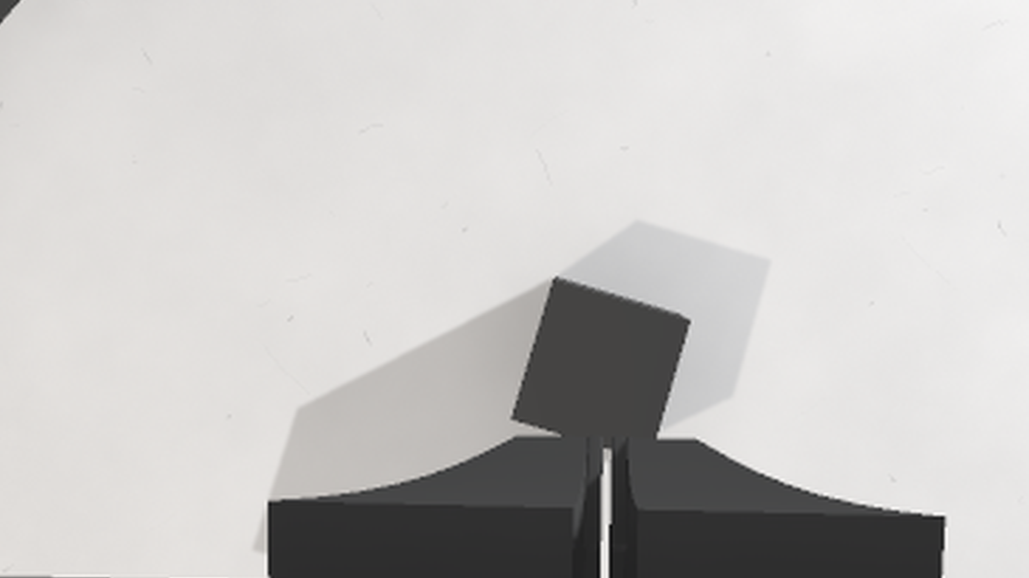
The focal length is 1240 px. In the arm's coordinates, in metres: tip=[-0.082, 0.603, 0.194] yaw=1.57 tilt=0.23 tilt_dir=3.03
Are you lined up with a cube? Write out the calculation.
Cube: at (599, 365)
Where the gripper would land: (588, 342)
Error right in the picture: about 0.003 m
Error up in the picture: about -0.006 m
Picture right, in the arm's axes = (cos(yaw), sin(yaw)) = (cos(1.57), sin(1.57)) = (0.001, 1.000)
Picture up, in the arm's axes = (-sin(yaw), cos(yaw)) = (-1.000, 0.001)
Move = error right * picture right + error up * picture up = 0.003 * (0.001, 1.000) + (-0.006) * (-1.000, 0.001) = (0.006, 0.003) m
Target = tip + move = (-0.082, 0.603) + (0.006, 0.003) = (-0.076, 0.606) m
Distance to move = sqrt(0.006^2 + 0.003^2) = 0.007 m
Lined up (within 0.02 m)? 0.007 < 0.02, so yes
